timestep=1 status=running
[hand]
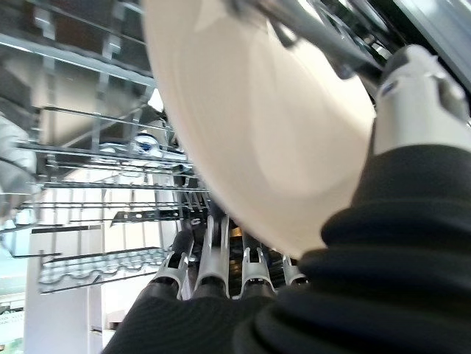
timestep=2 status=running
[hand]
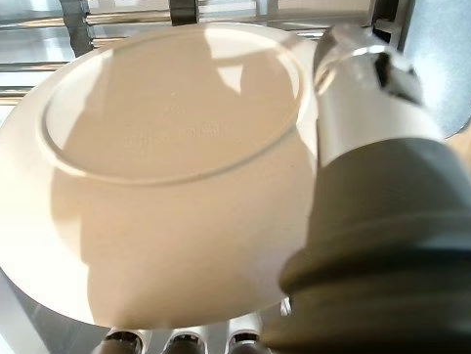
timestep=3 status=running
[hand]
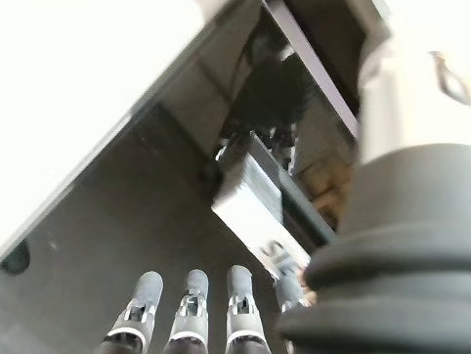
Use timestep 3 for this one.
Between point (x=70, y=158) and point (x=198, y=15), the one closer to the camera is point (x=198, y=15).
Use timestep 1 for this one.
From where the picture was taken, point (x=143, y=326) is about 6.0 centimetres away.
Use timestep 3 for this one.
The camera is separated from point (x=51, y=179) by 18.4 centimetres.
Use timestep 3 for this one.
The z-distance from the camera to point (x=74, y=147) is 17.5 centimetres.
